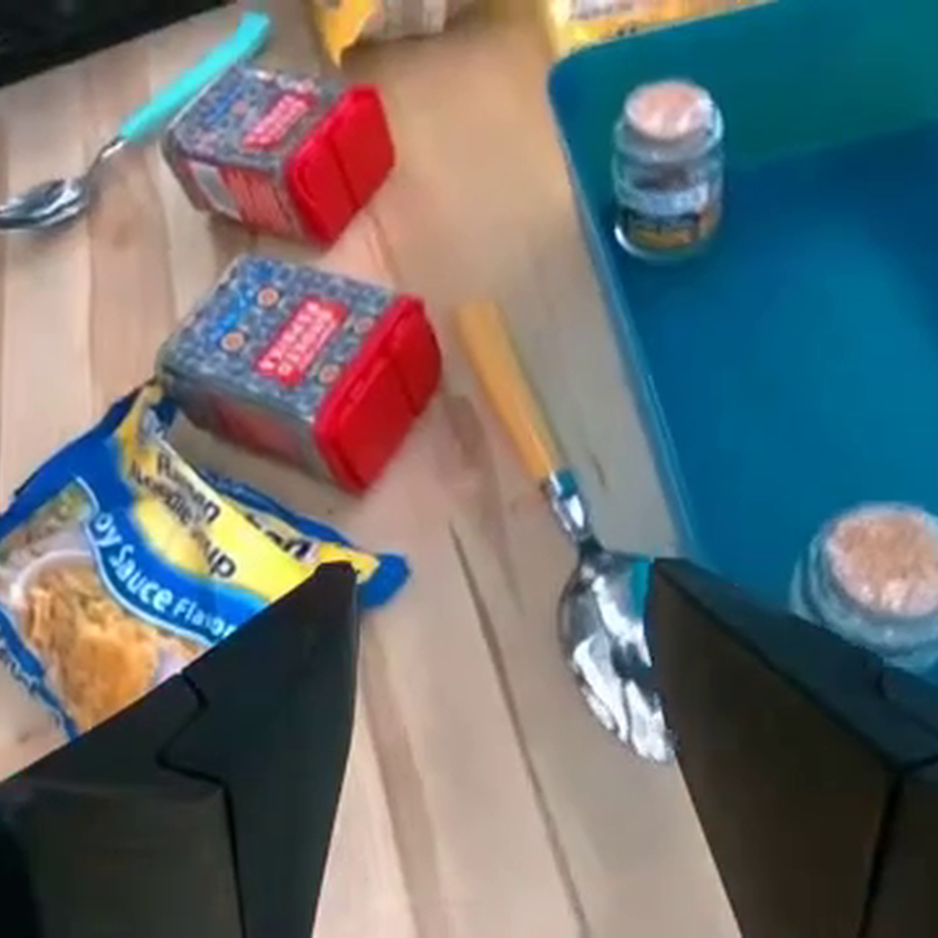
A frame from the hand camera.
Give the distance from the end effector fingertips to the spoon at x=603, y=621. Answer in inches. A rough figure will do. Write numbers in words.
six inches

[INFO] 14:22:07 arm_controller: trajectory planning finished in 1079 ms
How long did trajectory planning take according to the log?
Trajectory planning took 1079 ms.

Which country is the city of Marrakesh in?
Marrakesh is in Morocco.

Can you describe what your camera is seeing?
A wooden surface holds two spoons, two red-lidded containers and a packet of ramen noodles, beside a blue tray with two small glass jars in it, with black gripper fingers in the foreground.

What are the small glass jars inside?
The blue tray.

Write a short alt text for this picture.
Black gripper fingers over a wooden surface with spoons, food packages and a blue tray of jars.

